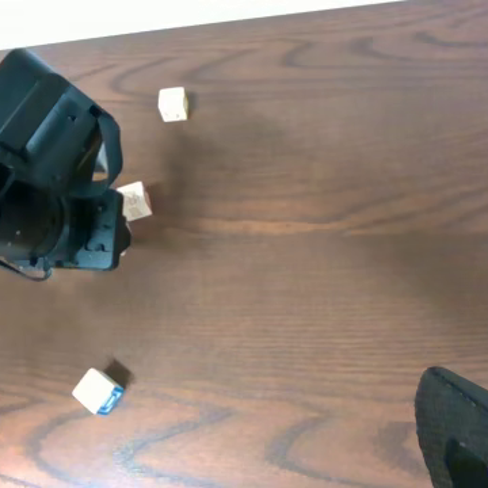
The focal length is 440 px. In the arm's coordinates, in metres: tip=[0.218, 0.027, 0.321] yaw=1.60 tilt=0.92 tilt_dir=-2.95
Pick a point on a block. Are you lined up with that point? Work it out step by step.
Block: pixel (98, 392)
Spot straight below the gripper: (274, 451)
Error right in the picture: about -0.158 m
Error up in the picture: about 0.050 m
Picture right, in the arm's axes = (cos(yaw), sin(yaw)) = (cos(1.60), sin(1.60)) = (-0.029, 1.000)
Picture up, in the arm's axes = (-sin(yaw), cos(yaw)) = (-1.000, -0.029)
Move = error right * picture right + error up * picture up = -0.158 * (-0.029, 1.000) + 0.050 * (-1.000, -0.029) = (-0.045, -0.159) m
Goal = tip + move = (0.218, 0.027) + (-0.045, -0.159) = (0.173, -0.132) m
Distance to move = sqrt((-0.045)^2 + (-0.159)^2) = 0.165 m
Lined up (within 0.02 m)? 0.165 >= 0.02, so no
